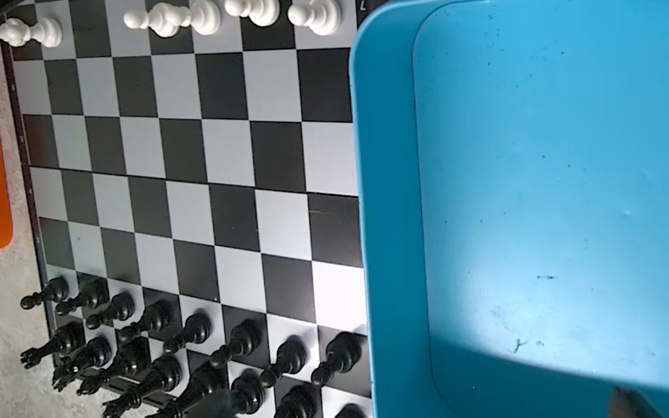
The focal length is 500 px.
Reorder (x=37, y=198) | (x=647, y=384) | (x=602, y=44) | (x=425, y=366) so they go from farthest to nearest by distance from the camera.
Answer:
(x=37, y=198) → (x=425, y=366) → (x=647, y=384) → (x=602, y=44)

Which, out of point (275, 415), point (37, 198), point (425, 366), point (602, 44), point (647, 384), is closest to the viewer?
point (602, 44)

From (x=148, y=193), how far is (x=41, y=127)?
9.9cm

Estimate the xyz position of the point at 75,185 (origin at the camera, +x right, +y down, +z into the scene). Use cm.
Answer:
(-15.8, -1.7, 34.9)

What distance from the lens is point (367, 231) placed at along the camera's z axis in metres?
0.187

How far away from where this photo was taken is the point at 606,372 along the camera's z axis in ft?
0.678

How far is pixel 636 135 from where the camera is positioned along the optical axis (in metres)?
0.174

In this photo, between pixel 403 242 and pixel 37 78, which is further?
pixel 37 78

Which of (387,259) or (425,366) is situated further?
(425,366)

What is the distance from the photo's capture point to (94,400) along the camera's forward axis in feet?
1.425

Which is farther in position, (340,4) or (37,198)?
(37,198)

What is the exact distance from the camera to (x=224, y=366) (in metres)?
0.316

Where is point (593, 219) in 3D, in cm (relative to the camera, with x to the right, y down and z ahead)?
(10.5, 0.4, 19.1)

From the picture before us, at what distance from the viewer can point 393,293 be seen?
0.212 m

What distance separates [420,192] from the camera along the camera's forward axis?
0.755 ft

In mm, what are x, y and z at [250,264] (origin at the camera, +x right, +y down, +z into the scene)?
(-41, 25, 283)

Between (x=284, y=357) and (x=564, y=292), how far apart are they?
14.2 cm

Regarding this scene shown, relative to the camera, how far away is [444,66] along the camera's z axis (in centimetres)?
20.7

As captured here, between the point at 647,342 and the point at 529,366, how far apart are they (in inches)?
2.03

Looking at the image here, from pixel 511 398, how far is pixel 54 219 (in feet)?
1.003

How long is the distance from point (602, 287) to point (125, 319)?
0.277 m

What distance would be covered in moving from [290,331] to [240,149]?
92 mm

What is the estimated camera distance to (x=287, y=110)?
9.60 inches
